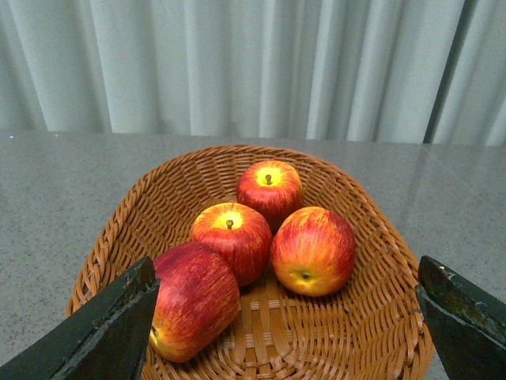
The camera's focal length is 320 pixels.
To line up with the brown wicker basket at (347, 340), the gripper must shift right.
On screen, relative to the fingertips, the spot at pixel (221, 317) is lower.
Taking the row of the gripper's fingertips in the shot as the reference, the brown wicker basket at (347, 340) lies below it.
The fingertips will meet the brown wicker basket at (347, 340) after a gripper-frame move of 6.1 cm right, 13.8 cm down and 6.8 cm forward.
